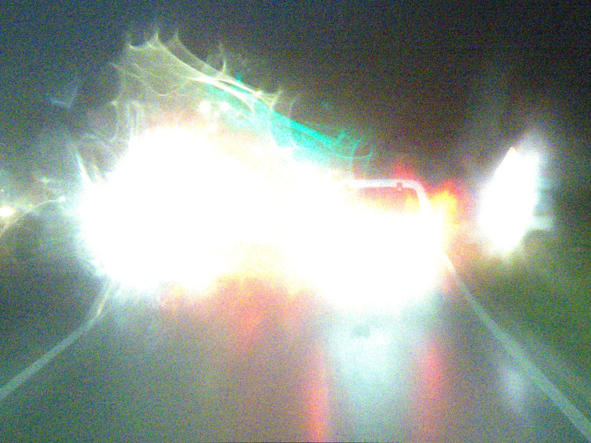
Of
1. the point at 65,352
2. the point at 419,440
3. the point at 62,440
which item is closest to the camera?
the point at 62,440

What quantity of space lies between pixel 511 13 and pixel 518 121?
2745 mm

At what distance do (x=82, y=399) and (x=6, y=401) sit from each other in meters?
0.61

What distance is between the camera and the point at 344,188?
53.8ft

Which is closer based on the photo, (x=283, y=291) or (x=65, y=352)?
(x=65, y=352)

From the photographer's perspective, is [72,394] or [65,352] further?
[65,352]

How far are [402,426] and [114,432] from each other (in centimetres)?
813

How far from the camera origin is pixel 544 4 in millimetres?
32217

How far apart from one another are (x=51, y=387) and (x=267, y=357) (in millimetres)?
5775

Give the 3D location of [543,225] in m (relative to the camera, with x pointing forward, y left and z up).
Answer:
(32.60, -6.38, -0.11)

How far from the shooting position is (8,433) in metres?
8.45

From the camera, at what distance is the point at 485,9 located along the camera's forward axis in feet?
107

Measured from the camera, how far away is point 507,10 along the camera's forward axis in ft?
106

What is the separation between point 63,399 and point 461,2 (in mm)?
24678

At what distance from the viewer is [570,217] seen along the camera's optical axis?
3244 centimetres

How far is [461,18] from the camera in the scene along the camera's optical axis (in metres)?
32.6

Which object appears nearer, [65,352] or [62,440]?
[62,440]

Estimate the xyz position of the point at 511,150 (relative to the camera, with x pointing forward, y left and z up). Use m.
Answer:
(32.67, -5.56, 1.81)

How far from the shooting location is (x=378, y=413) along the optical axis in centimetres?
1618

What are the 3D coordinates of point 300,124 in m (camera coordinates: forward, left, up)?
(16.37, -0.07, 1.24)

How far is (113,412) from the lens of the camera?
9.25 metres

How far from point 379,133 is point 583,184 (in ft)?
56.9

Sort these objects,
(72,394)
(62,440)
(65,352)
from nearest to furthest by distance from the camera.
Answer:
(62,440) < (72,394) < (65,352)
